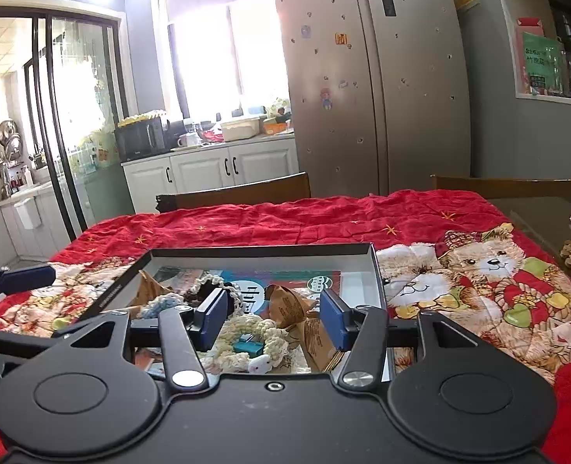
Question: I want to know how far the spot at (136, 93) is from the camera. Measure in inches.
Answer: approximately 79.7 in

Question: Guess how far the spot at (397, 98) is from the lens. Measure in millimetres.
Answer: approximately 1177 mm

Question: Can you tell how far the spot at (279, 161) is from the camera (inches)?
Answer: approximately 68.5 in

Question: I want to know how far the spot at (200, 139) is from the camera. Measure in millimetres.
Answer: approximately 1851 mm

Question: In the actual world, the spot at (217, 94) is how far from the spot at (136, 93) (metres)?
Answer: approximately 0.727 m

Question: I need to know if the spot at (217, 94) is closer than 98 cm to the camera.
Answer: no

